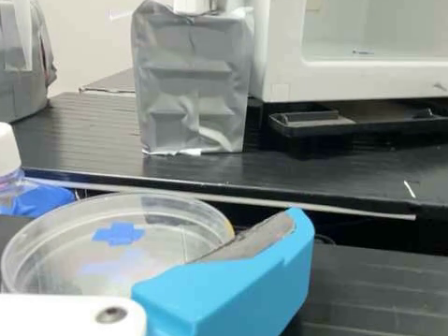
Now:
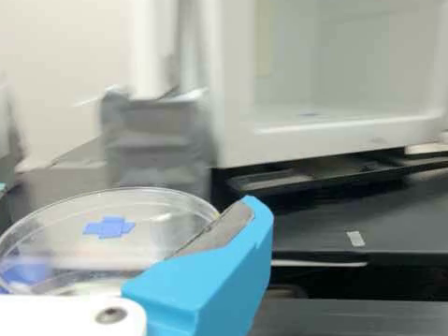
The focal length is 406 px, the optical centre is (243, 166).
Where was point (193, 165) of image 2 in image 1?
[233, 95]
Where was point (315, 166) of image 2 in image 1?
[364, 109]
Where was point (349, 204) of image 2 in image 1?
[399, 153]
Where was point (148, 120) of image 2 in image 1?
[187, 40]
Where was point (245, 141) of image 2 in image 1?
[291, 74]
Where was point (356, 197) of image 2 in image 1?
[407, 146]
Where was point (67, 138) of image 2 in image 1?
[99, 66]
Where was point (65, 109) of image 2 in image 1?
[98, 35]
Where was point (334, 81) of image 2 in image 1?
[390, 20]
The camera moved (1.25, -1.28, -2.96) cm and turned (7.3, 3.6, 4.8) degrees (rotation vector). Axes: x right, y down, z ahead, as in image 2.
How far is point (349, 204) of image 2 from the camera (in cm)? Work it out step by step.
Match in image 1: (399, 153)
Lens distortion: small
Without the rotation = (399, 153) rotated by (-7.3, -3.6, -4.8) degrees = (371, 193)
Disparity in x = 371 - 349 = 22 px
Pixels from centre = 371 - 243 = 128 px
Depth = (focal length * move right - pixels from centre * move ahead) / disparity = (406 * 1.25 - 128 * (-2.96)) / 22 = (507.5 - (-378.88)) / 22 = 886.38 / 22 = 40.3 cm
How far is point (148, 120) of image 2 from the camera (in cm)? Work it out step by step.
Match in image 1: (187, 40)
Lens distortion: small
Without the rotation = (187, 40) rotated by (-7.3, -3.6, -4.8) degrees = (155, 100)
Disparity in y = 100 - 120 = -20 px
Pixels from centre = 100 - 166 = -66 px
Depth = (focal length * move down - pixels from centre * move ahead) / disparity = (406 * (-1.28) - (-66) * (-2.96)) / (-20) = (-519.68 - 195.36) / (-20) = -715.04 / (-20) = 35.8 cm
